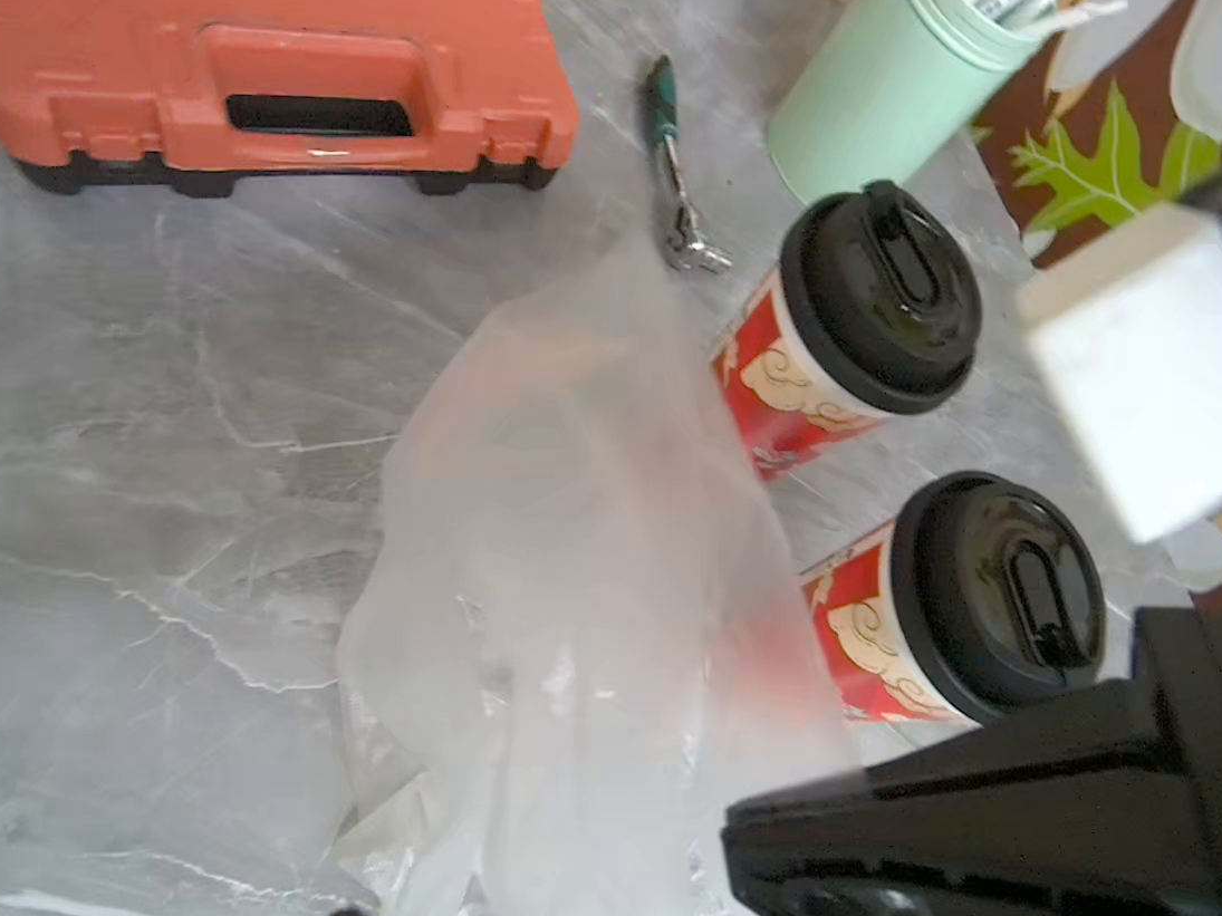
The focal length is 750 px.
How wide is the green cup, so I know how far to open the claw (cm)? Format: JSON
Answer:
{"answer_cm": 9.9}
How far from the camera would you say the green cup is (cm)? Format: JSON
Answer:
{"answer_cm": 44.8}
